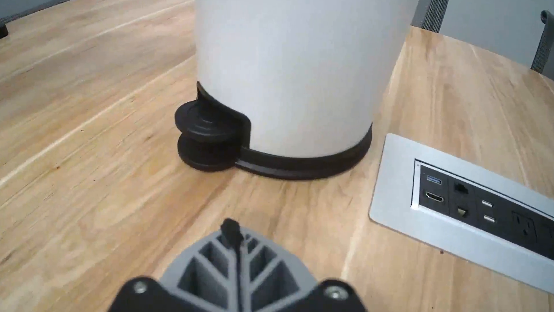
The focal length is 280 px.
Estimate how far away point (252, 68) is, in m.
0.181
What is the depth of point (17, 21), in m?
0.543
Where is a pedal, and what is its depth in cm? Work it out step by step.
Pixel: (211, 130)
Endpoints: (176, 110), (239, 158)
Span in the image = √((239 - 176)² + (158 - 110)²) = 79 px
Real span ≈ 6.4 cm
Depth = focal length · real span / span in the image = 280 · 6.4 / 79 = 22.7 cm
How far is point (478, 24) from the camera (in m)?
1.580
